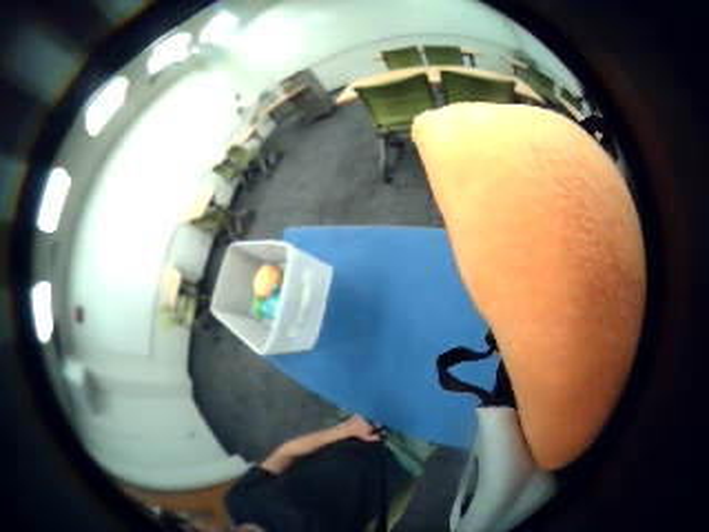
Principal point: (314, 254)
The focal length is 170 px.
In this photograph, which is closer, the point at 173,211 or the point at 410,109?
the point at 410,109

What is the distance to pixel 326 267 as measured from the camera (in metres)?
0.43

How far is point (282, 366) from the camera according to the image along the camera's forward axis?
441 mm

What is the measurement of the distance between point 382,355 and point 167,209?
10.116 ft

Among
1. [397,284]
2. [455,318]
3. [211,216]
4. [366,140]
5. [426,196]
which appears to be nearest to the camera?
[455,318]

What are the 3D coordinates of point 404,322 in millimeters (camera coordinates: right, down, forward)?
(183, 140, 315)

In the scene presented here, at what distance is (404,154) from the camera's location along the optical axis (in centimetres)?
131.1

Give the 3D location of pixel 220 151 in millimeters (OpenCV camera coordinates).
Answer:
(-1761, -1918, 2625)

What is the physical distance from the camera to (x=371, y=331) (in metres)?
0.35

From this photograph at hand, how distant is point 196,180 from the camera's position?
236.1cm

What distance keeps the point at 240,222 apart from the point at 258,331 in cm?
220.1

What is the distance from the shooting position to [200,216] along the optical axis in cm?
177.3

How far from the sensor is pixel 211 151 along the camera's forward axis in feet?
8.18

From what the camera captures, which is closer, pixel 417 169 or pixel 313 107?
pixel 417 169

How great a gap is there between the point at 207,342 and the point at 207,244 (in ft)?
5.08

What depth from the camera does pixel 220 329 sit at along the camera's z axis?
1878 mm

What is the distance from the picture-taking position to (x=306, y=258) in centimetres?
36.6

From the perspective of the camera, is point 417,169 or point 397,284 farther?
point 417,169

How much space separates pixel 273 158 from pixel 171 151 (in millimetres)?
1741

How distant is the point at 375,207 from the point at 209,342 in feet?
8.37

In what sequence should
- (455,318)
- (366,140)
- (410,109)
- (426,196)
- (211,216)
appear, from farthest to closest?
(211,216) > (366,140) > (426,196) > (410,109) > (455,318)

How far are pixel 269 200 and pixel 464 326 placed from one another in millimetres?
2311

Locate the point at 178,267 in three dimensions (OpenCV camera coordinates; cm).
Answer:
(-212.0, 19.0, 220.7)
